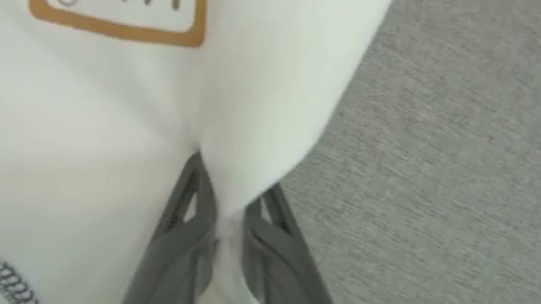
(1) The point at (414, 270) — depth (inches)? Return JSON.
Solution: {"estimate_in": 5.6}
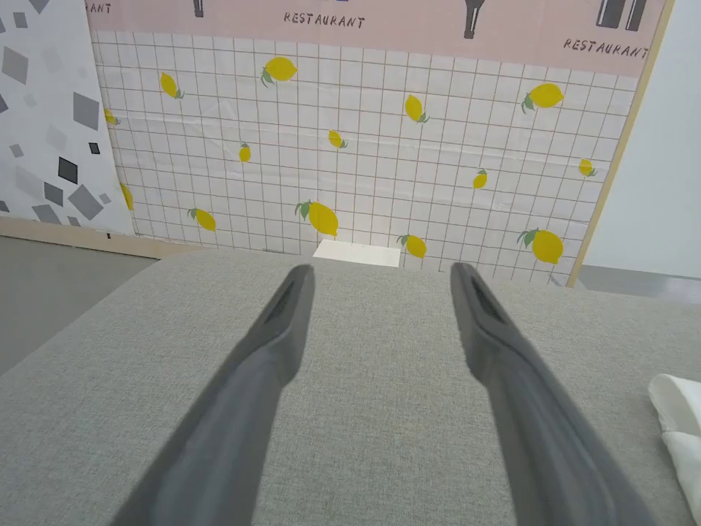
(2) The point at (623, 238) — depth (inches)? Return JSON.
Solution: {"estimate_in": 41.0}
